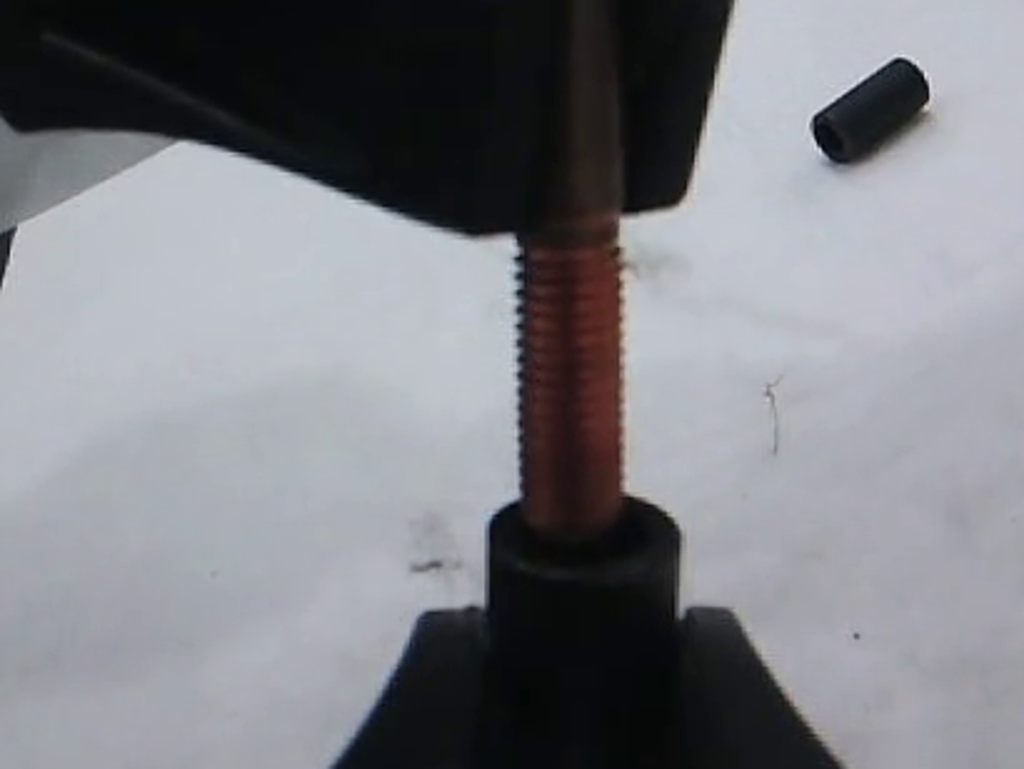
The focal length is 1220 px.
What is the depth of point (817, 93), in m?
0.43
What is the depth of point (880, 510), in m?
0.27
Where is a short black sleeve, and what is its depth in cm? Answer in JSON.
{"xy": [872, 108], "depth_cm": 37.1}
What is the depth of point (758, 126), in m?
0.42
